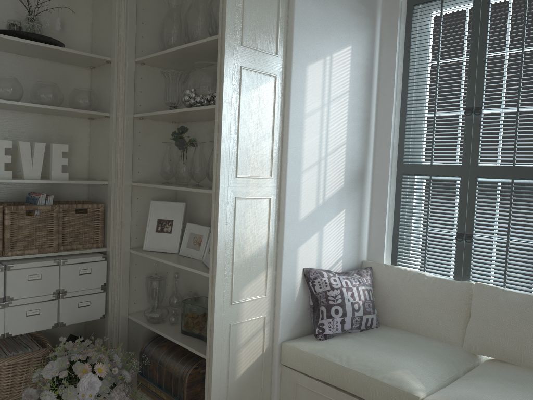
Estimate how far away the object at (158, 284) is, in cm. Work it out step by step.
Edge pixels: (157, 263), (150, 305)
Real size: about 26.8 cm
Size in the image = sqrt((157 - 150)^2 + (305 - 263)^2) = 43 px
Focal length: about 460 px
Distance from the camera = focal length * real size / size in the image = 460 * 26.8 / 43 = 286.7 cm
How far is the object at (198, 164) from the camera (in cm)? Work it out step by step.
Edge pixels: (199, 141), (197, 186)
Real size: about 25.4 cm
Size in the image = sqrt((199 - 197)^2 + (186 - 141)^2) = 45 px
Distance from the camera = focal length * real size / size in the image = 460 * 25.4 / 45 = 259.6 cm
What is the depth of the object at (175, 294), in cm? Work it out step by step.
Edge pixels: (178, 272), (171, 307)
Real size: about 22.5 cm
Size in the image = sqrt((178 - 171)^2 + (307 - 272)^2) = 36 px
Distance from the camera = focal length * real size / size in the image = 460 * 22.5 / 36 = 287.5 cm
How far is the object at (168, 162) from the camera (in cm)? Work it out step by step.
Edge pixels: (171, 142), (167, 182)
Real size: about 24.9 cm
Size in the image = sqrt((171 - 167)^2 + (182 - 142)^2) = 40 px
Distance from the camera = focal length * real size / size in the image = 460 * 24.9 / 40 = 286.4 cm
